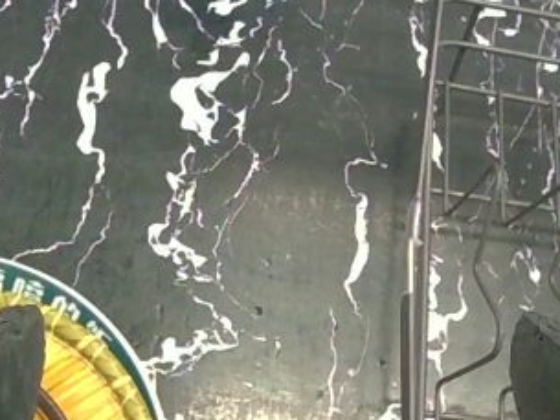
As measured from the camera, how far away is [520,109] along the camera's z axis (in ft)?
1.460

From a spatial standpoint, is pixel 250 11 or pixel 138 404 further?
pixel 250 11

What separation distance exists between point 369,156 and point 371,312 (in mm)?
84

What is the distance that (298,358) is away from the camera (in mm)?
373

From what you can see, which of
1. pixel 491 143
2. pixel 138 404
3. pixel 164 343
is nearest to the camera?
pixel 138 404

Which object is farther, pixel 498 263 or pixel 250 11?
pixel 250 11

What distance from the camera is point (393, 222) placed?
1.333ft

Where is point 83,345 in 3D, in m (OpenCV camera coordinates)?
(-0.082, 0.057, 0.332)

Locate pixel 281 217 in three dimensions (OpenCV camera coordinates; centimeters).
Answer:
(0.1, 0.4, 39.8)

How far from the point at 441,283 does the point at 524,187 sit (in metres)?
0.075

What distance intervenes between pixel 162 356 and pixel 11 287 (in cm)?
7.4

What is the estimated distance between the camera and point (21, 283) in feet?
1.128

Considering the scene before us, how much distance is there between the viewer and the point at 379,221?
0.405 meters

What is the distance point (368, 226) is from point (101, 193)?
0.437 feet

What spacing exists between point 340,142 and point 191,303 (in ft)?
0.384

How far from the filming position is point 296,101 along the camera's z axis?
42.4 cm

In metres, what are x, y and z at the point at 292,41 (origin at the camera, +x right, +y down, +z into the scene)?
(0.007, -0.092, 0.438)

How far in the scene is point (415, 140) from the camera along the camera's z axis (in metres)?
0.426

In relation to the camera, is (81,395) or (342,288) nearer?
(81,395)

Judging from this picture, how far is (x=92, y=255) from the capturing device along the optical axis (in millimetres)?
376

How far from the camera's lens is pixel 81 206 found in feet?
1.261

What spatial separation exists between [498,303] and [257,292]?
0.122 m

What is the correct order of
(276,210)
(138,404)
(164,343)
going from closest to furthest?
1. (138,404)
2. (164,343)
3. (276,210)
